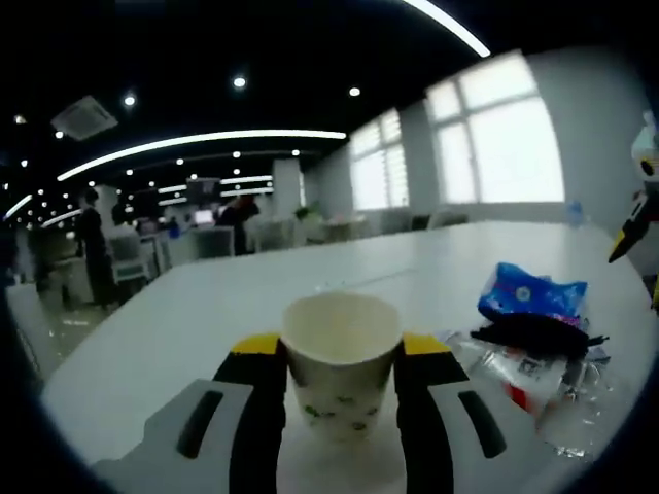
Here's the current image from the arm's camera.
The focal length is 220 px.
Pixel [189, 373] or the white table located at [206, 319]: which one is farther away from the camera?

the white table located at [206, 319]

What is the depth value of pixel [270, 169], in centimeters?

558 centimeters

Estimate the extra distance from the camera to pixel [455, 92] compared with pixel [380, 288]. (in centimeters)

173 centimeters

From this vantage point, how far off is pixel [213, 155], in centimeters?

422 centimeters

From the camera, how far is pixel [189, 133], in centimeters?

328 centimeters

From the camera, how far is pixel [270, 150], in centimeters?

481 centimeters

